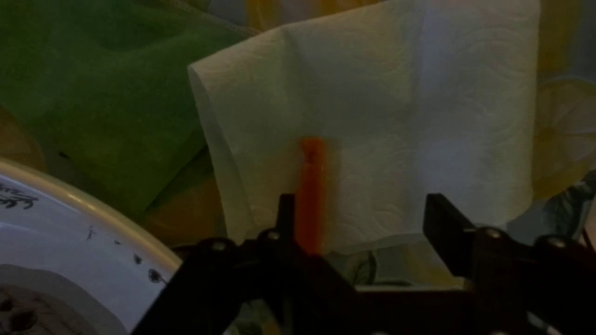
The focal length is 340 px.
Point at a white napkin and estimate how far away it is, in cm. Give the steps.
Pixel: (373, 93)
Opposite edges: (211, 155), (535, 97)
Apparent span = √((535 - 211)² + (155 - 97)²) = 329 px
Physical span ≈ 17.6 cm
Distance = focal length · physical span / apparent span = 340 · 17.6 / 329 = 18.2 cm
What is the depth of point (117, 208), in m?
0.203
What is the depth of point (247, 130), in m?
0.171
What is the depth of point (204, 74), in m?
0.149
